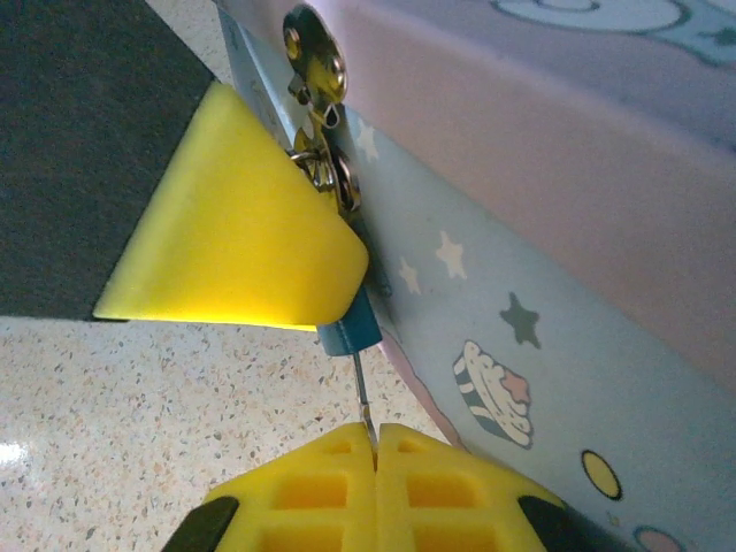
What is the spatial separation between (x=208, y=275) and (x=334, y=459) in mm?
37

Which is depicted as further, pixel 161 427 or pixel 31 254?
pixel 161 427

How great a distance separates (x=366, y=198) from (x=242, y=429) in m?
0.145

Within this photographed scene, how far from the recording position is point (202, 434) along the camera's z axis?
0.194 m

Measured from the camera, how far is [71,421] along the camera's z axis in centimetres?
23.0

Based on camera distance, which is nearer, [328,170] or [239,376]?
[328,170]

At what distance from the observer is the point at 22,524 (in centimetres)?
21.2

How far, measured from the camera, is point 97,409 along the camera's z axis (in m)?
0.226

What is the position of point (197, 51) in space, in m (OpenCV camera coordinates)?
(-0.138, -0.183, 0.356)

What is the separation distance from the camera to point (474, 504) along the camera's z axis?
0.068 meters

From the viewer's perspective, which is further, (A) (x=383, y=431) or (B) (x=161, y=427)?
(B) (x=161, y=427)

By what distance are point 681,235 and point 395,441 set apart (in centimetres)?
6.2

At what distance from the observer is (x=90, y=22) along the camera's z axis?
0.170 feet

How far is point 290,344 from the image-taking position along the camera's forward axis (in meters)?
0.197

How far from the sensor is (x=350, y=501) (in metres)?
0.063

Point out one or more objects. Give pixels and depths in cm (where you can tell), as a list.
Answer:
- tin [552,289]
- key [362,397]
- padlock [347,331]: 8.4 cm

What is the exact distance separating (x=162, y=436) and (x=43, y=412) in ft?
0.301

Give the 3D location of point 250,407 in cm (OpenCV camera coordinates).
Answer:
(-5.1, 5.4, 19.1)
